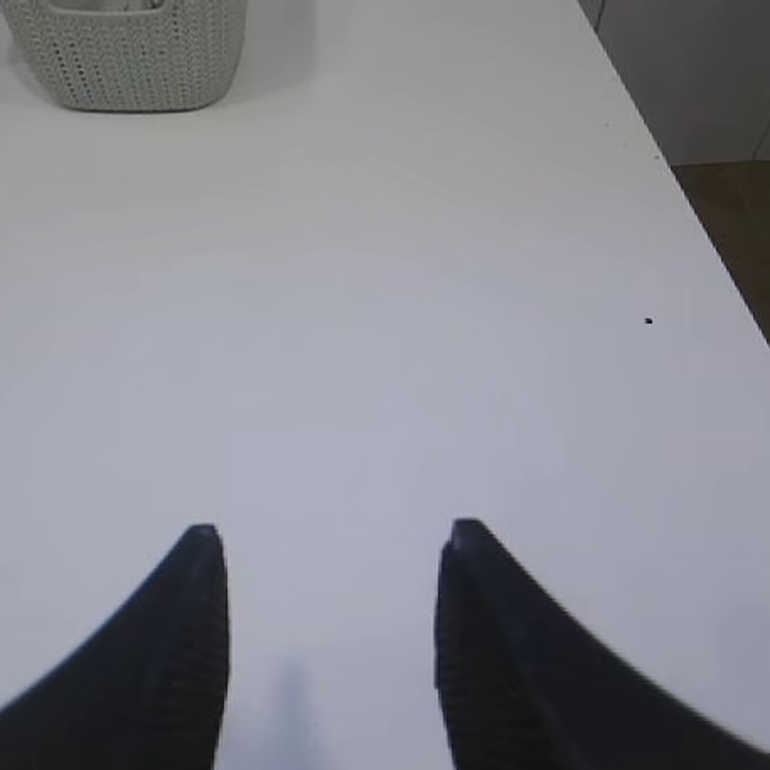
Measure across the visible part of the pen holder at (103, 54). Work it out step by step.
True span: about 13.5 cm
Opposite edges: (24, 55), (240, 55)
Span in pixels = 240 - 24 = 216 px
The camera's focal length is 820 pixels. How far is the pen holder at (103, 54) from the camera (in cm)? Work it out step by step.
Depth = focal length * true span / span in pixels = 820 * 13.5 / 216 = 51.2 cm
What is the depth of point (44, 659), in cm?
32.7
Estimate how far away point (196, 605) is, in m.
0.093
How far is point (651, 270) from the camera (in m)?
0.467
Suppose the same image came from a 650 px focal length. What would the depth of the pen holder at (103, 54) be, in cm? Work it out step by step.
Depth = focal length * true span / span in pixels = 650 * 13.5 / 216 = 40.6 cm
